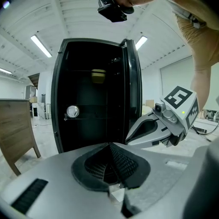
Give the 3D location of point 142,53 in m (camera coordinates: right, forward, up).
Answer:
(1.447, 2.137, 2.516)

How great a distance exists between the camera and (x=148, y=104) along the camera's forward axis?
3523mm

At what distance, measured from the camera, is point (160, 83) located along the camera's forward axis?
2.754 meters

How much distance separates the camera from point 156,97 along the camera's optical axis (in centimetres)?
313.4

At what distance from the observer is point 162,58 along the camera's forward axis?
2164 millimetres

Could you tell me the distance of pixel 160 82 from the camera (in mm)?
2743

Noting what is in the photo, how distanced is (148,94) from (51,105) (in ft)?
14.320

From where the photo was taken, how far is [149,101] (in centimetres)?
348.3

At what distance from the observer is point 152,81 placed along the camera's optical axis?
124.36 inches

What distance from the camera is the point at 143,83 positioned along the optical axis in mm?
3807

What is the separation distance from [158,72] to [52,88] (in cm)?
430.7

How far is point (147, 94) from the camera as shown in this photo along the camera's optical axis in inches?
143.31

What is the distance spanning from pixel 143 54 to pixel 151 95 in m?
2.259

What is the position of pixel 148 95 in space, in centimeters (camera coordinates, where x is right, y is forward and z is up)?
(241.3, 352.7, 87.7)

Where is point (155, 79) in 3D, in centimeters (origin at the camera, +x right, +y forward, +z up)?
(258.5, 301.0, 174.6)
